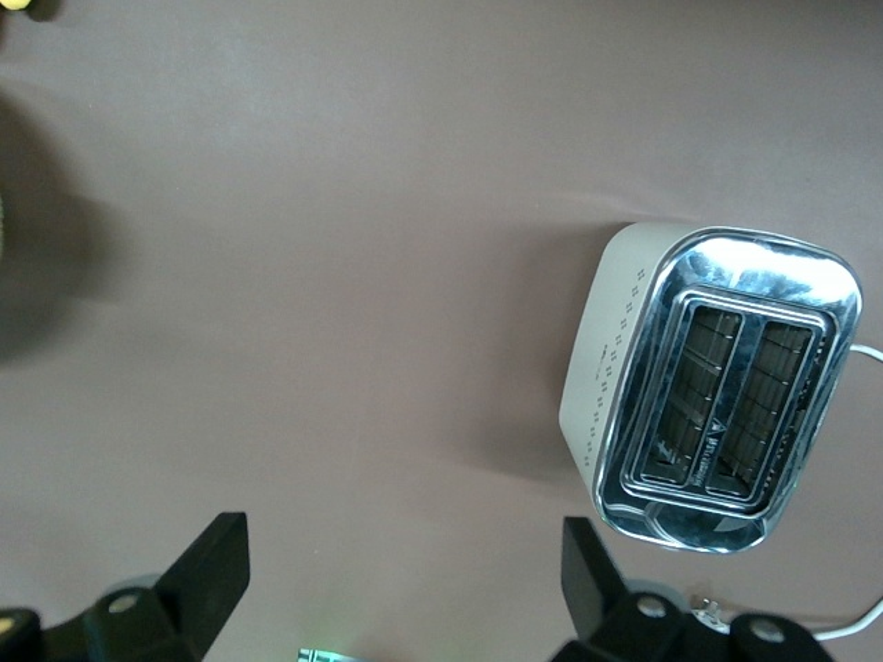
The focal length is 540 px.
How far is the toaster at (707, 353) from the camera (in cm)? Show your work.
Physical span ~ 24.5 cm
Edges: (646, 539), (749, 230)
Apparent span = sqrt((749 - 646)**2 + (539 - 230)**2) = 326 px
Distance from the camera = focal length * physical span / apparent span = 540 * 24.5 / 326 = 40.6 cm
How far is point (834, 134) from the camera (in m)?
0.51
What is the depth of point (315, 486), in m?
0.61
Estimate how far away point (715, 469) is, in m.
0.43
